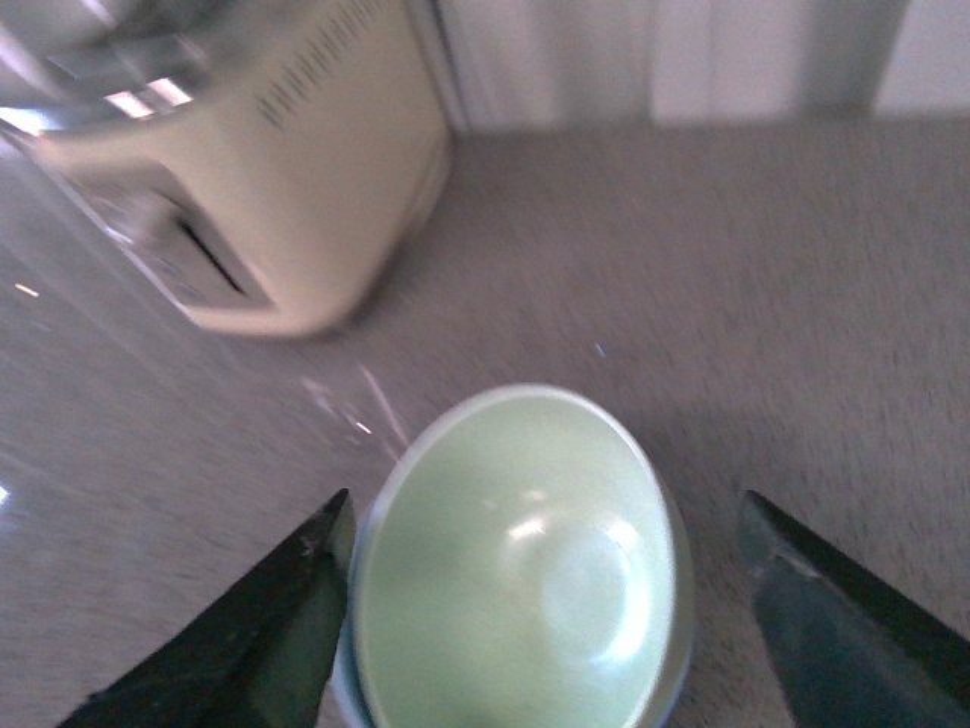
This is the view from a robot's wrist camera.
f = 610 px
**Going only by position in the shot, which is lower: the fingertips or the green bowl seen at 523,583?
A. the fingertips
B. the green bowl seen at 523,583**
B

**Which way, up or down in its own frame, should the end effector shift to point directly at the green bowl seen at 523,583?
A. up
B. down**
B

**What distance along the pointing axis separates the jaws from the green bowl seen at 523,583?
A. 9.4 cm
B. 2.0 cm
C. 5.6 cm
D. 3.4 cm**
A

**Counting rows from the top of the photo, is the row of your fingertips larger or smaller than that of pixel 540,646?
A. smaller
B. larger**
A

